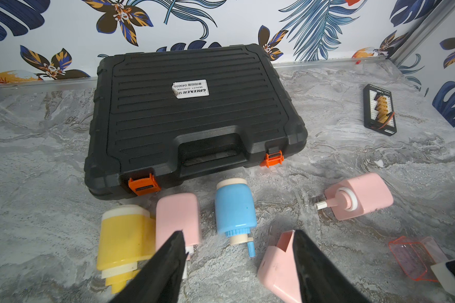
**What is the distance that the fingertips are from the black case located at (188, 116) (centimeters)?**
It's 24.4 cm.

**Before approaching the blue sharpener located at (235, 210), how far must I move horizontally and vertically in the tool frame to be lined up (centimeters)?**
It's 0.6 cm left and 9.4 cm down.

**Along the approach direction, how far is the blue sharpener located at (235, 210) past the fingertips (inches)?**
4.2 in forward.

